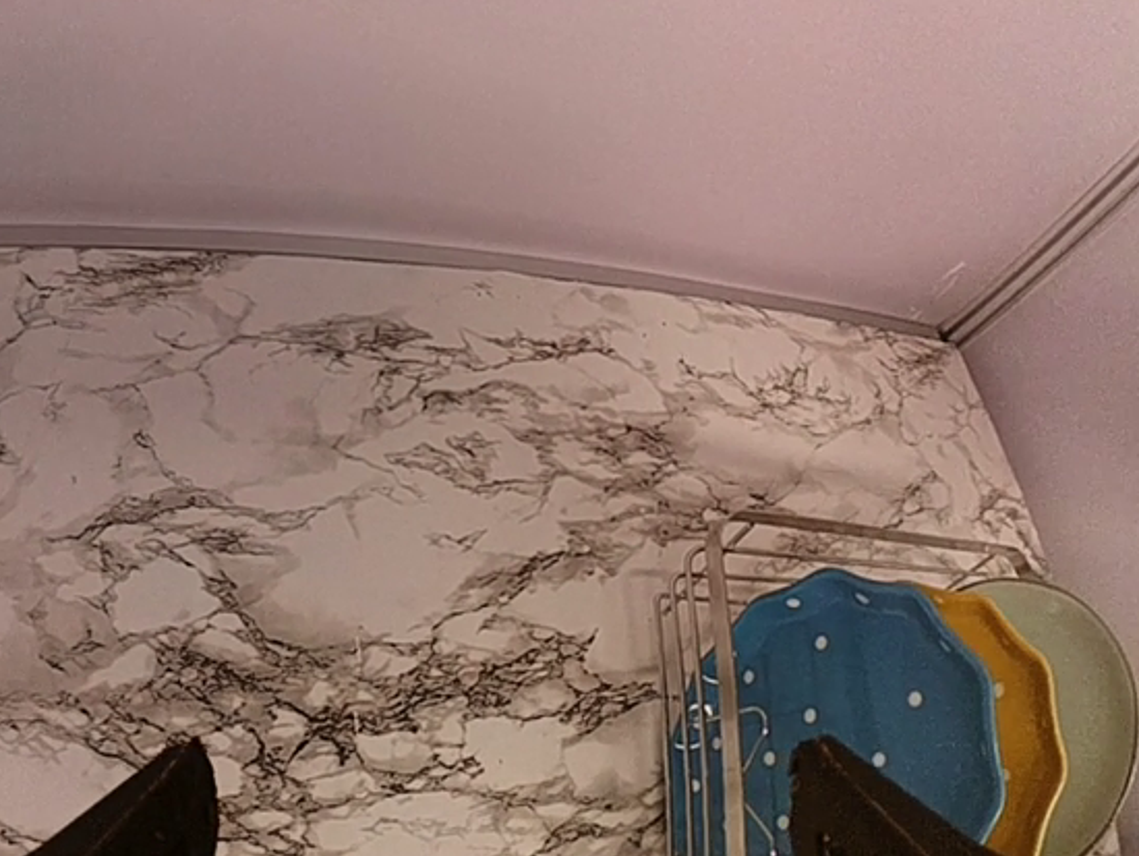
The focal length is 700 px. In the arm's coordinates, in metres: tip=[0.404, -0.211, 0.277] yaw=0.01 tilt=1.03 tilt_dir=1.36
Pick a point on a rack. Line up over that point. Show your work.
Rack: at (769, 558)
Going straight down, the gripper lands at: (324, 810)
Gap right in the image ~ 0.297 m
Gap up in the image ~ 0.167 m
Image right, in the arm's axes = (cos(yaw), sin(yaw)) = (cos(0.01), sin(0.01)) = (1.000, 0.010)
Image up, in the arm's axes = (-sin(yaw), cos(yaw)) = (-0.010, 1.000)
Move = gap right * image right + gap up * image up = 0.297 * (1.000, 0.010) + 0.167 * (-0.010, 1.000) = (0.295, 0.170) m
Goal = tip + move = (0.404, -0.211) + (0.295, 0.170) = (0.699, -0.041) m
Distance to move = sqrt(0.295**2 + 0.170**2) = 0.340 m
Lined up already (within 0.02 m)? 0.340 >= 0.02, so no
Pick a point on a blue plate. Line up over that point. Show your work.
Blue plate: at (852, 660)
Going straight down, the gripper lands at: (324, 810)
Gap right in the image ~ 0.225 m
Gap up in the image ~ 0.057 m
Image right, in the arm's axes = (cos(yaw), sin(yaw)) = (cos(0.01), sin(0.01)) = (1.000, 0.010)
Image up, in the arm's axes = (-sin(yaw), cos(yaw)) = (-0.010, 1.000)
Move = gap right * image right + gap up * image up = 0.225 * (1.000, 0.010) + 0.057 * (-0.010, 1.000) = (0.224, 0.059) m
Goal = tip + move = (0.404, -0.211) + (0.224, 0.059) = (0.628, -0.152) m
Distance to move = sqrt(0.224**2 + 0.059**2) = 0.232 m
Lined up already (within 0.02 m)? 0.232 >= 0.02, so no
